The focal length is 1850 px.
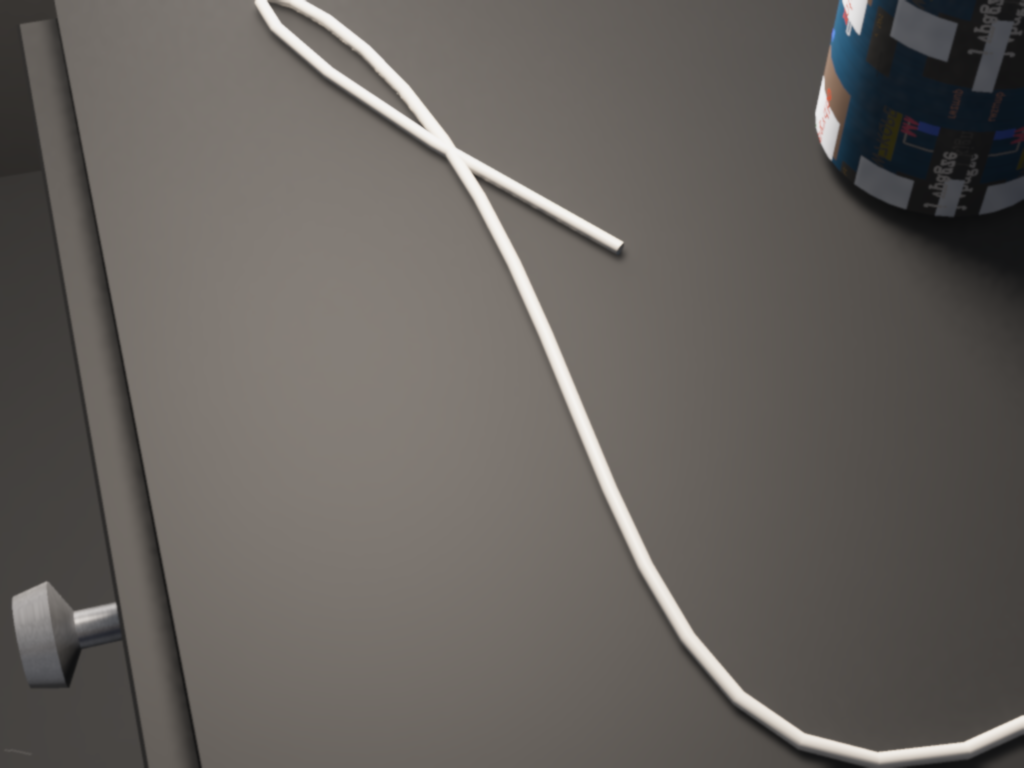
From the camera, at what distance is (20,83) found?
119.9cm

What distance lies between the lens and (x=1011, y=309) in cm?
44.7

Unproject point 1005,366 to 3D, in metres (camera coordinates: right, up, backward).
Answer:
(0.116, 0.004, -0.436)

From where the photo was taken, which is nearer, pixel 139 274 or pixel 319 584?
pixel 319 584

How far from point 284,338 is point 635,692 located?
4.79 inches

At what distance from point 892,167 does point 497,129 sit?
0.102 meters

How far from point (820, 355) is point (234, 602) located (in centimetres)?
14.9

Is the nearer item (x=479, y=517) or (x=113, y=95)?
(x=479, y=517)

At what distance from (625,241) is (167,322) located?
11.3 centimetres

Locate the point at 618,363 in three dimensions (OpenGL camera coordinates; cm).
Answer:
(2.5, 0.5, -43.4)

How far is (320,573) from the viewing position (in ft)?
1.303

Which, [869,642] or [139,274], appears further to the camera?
[139,274]

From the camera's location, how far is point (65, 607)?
47.1 centimetres

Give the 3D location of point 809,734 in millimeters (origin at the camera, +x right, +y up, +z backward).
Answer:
(60, -71, -376)

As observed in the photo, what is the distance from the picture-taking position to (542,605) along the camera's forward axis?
393mm

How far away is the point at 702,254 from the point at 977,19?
0.088 metres

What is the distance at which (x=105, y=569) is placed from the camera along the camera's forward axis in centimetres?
107.0

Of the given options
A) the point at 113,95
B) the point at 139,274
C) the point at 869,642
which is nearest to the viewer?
the point at 869,642

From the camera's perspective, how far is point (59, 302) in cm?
119.1

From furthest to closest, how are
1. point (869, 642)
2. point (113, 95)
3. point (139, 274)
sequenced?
point (113, 95), point (139, 274), point (869, 642)

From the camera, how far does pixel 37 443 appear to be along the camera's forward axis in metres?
1.123

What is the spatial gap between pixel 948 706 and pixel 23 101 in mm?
959

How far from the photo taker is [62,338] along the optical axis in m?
1.173
